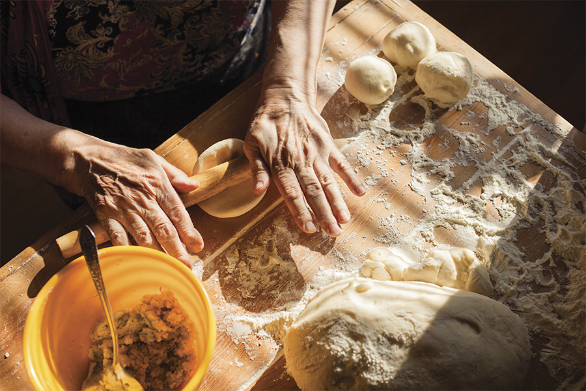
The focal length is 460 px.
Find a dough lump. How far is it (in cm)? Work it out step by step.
Pixel: (432, 269)
Edges: (364, 262), (489, 275)
Apparent size = √((489 − 364)² + (275 − 262)²) = 126 px
Real size ≈ 14.4 cm
Depth = focal length × real size ÷ apparent size = 460 × 14.4 ÷ 126 = 52.6 cm
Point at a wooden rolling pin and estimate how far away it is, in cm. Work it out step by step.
Pixel: (192, 198)
Edges: (59, 249), (249, 165)
Apparent size = √((249 − 59)² + (249 − 165)²) = 208 px
Real size ≈ 25.4 cm
Depth = focal length × real size ÷ apparent size = 460 × 25.4 ÷ 208 = 56.2 cm
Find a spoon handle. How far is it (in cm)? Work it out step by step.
Pixel: (99, 281)
Edges: (84, 225), (117, 363)
Apparent size = √((117 − 84)² + (363 − 225)²) = 142 px
Real size ≈ 13.2 cm
Depth = focal length × real size ÷ apparent size = 460 × 13.2 ÷ 142 = 42.8 cm
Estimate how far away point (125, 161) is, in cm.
55.1
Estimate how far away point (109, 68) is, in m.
0.644
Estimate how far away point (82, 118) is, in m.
0.695
